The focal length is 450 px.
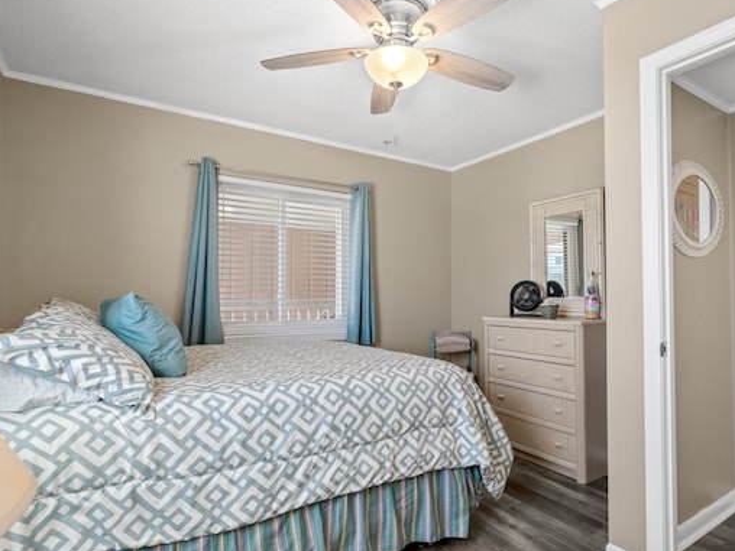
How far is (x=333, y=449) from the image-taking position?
5.84ft

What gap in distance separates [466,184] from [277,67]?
2753 millimetres

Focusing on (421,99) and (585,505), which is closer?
(585,505)

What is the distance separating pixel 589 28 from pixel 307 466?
7.97 feet

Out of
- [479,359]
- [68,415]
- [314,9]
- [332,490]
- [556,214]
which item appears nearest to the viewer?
[68,415]

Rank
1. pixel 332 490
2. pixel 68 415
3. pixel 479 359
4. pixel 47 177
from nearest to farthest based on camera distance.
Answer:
1. pixel 68 415
2. pixel 332 490
3. pixel 47 177
4. pixel 479 359

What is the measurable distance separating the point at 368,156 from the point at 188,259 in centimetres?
186

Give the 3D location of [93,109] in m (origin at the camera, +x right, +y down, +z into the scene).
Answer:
(-1.82, -1.11, 3.06)

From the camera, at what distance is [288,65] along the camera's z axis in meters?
2.17

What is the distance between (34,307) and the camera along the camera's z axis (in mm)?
2868

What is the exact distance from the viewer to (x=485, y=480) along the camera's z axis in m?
2.06

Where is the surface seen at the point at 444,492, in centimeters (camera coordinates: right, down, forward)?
(37, 102, 206)

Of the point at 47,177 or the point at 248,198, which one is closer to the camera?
the point at 47,177

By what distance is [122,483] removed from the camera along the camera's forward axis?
1428mm

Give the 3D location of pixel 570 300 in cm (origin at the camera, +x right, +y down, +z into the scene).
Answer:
(160, 19, 343)

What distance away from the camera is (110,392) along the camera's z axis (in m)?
1.47

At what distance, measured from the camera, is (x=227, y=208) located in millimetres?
3535

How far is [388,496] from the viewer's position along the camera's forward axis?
1.91 m

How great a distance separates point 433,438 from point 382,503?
0.35 metres

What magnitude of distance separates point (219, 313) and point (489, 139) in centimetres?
264

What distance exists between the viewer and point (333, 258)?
4.03m

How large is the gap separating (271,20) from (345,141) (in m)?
1.73

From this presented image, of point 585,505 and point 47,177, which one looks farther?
point 47,177
